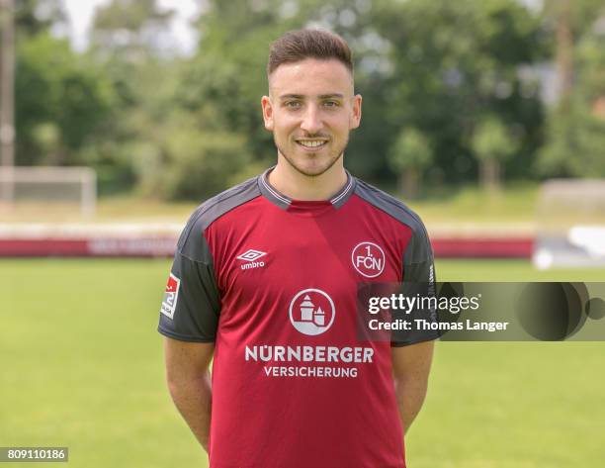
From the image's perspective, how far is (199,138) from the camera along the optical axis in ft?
117

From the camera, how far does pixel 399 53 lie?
41188 mm

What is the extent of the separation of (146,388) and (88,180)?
21.4 m

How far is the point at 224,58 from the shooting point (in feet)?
134

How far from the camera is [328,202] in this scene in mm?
2441

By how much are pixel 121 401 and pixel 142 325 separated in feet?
13.5

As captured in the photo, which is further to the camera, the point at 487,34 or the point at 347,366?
the point at 487,34

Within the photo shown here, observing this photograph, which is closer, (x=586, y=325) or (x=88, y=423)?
(x=586, y=325)

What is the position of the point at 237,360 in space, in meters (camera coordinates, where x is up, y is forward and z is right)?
(-0.35, 2.40, -0.18)

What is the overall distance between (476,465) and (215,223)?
164 inches

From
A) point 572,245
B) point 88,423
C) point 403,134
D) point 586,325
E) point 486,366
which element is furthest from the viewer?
point 403,134

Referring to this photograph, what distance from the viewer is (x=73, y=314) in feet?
41.8

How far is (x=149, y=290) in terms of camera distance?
15.4 metres

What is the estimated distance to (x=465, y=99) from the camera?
134 feet

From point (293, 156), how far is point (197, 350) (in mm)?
657

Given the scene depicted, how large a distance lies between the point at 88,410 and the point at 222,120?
29230 millimetres

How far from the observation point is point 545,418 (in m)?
7.26

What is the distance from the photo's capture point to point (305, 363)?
2359mm

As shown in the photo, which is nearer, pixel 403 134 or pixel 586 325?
pixel 586 325

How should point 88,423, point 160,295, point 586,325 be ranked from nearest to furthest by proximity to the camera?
point 586,325, point 88,423, point 160,295

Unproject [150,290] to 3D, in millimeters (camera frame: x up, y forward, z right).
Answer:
(-1005, 15398, -2706)

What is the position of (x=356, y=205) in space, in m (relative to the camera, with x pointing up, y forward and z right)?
(0.08, 2.47, 0.15)

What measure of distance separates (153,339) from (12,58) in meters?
25.8
